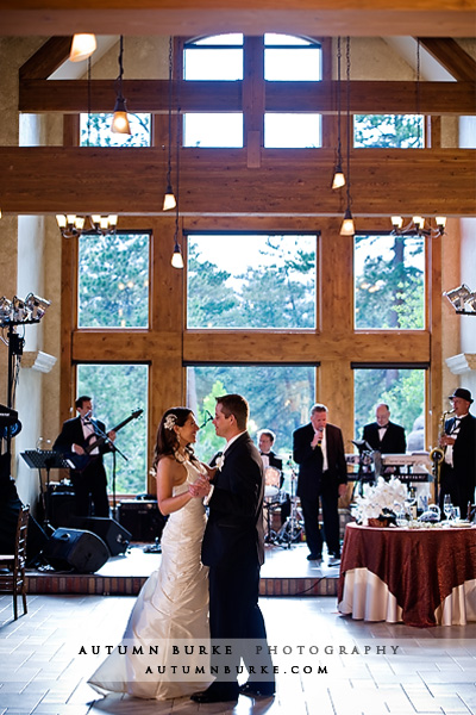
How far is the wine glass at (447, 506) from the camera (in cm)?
840.6
